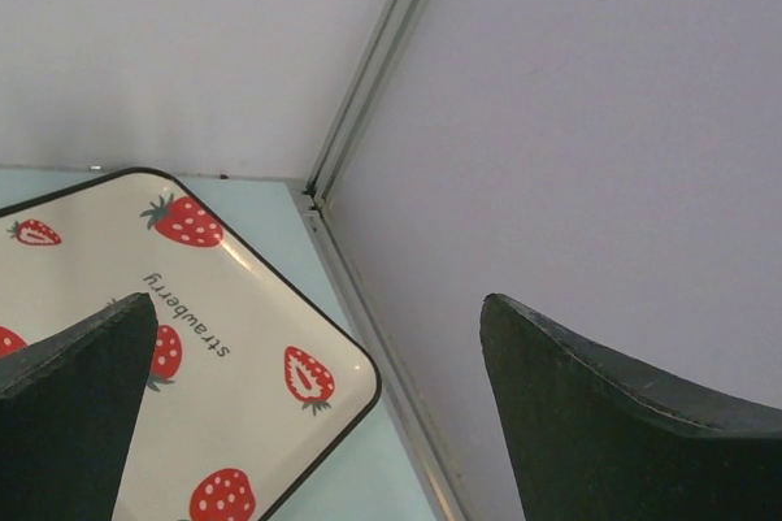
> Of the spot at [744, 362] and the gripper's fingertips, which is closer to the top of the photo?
the gripper's fingertips
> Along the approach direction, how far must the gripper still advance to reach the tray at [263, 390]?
124 millimetres
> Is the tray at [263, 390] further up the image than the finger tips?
no
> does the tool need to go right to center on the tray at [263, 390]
no
